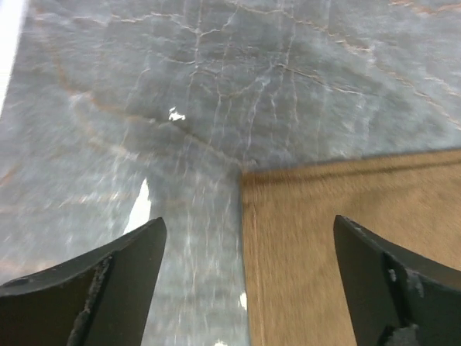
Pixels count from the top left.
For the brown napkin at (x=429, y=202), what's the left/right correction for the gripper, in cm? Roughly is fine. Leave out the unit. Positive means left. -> -11
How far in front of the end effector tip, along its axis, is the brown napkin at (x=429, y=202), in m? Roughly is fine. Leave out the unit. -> 0.03
